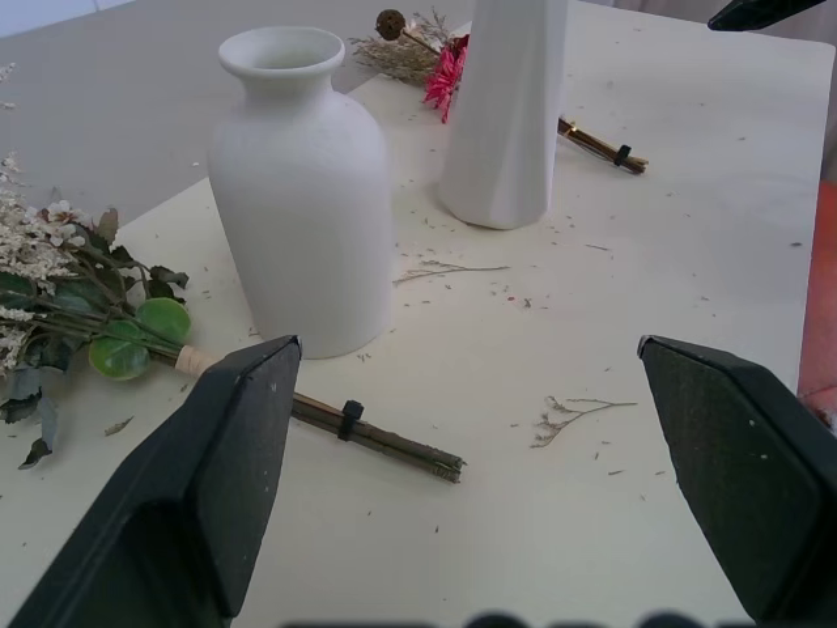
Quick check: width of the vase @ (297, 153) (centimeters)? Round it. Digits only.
7

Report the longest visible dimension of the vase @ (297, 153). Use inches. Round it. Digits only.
6

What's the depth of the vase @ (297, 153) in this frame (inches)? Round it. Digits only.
7

